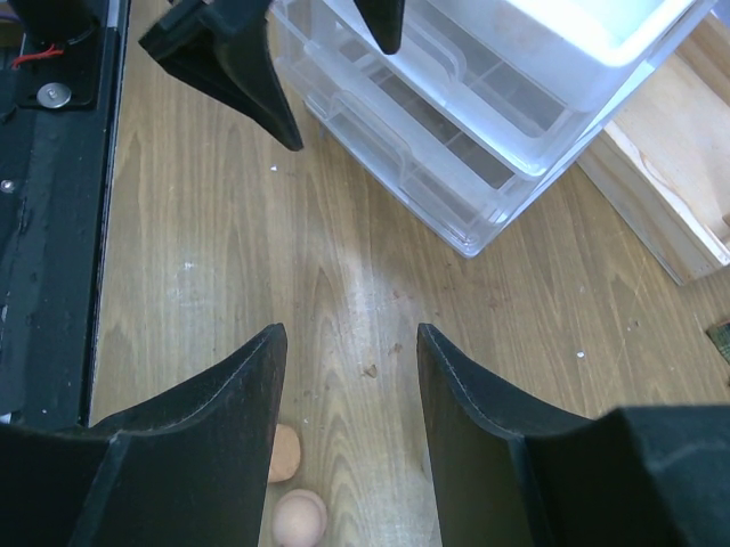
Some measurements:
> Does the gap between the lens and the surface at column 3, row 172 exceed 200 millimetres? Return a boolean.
true
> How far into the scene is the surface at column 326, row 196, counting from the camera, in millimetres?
424
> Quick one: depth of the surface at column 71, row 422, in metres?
0.334
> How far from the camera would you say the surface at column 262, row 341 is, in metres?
0.126
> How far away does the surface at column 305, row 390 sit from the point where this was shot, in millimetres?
359
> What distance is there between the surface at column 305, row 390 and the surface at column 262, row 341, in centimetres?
24.5
